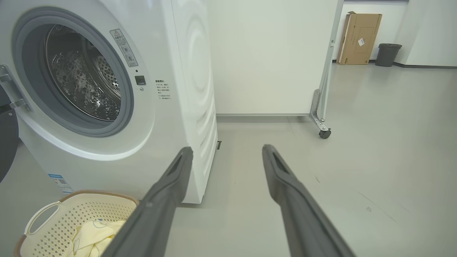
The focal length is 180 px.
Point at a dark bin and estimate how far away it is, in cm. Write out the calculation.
Location: (387, 53)
Edges: (378, 53), (395, 56)
Apparent span = √((395 − 378)² + (56 − 53)²) = 17 px
Real span ≈ 24.3 cm
Depth = focal length × real span ÷ apparent span = 180 × 24.3 ÷ 17 = 257.3 cm
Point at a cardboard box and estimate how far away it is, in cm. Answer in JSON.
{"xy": [358, 38], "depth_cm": 247.5}
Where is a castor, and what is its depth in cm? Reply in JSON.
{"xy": [324, 134], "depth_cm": 98.1}
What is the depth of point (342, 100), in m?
1.46
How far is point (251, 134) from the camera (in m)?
1.06
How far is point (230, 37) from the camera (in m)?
0.93
